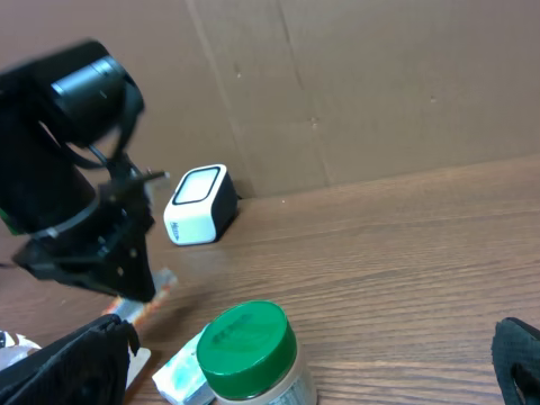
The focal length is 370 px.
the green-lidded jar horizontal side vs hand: Left.
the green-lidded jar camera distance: 22.7 cm.
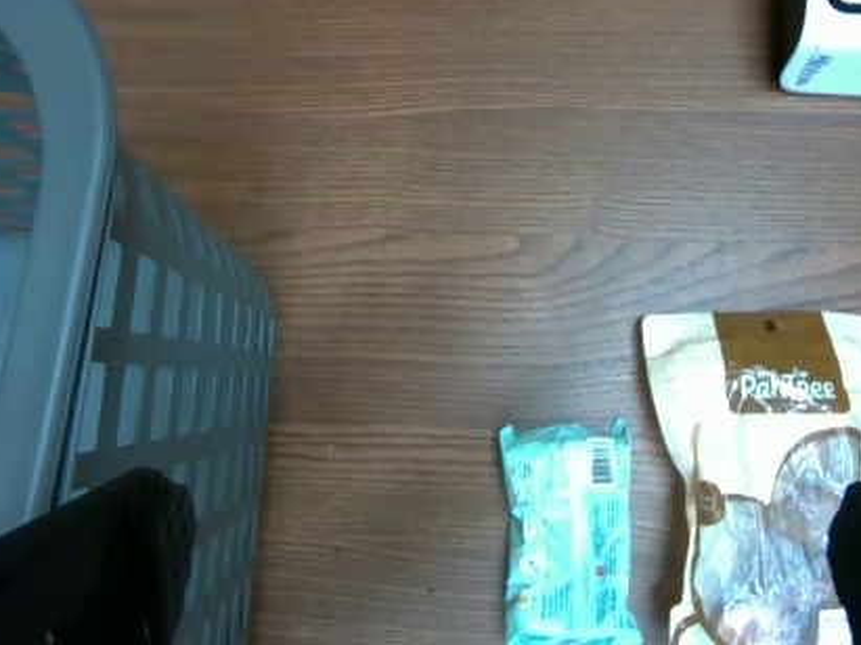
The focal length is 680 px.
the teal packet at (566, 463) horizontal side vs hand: Right.
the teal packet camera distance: 39.5 cm.
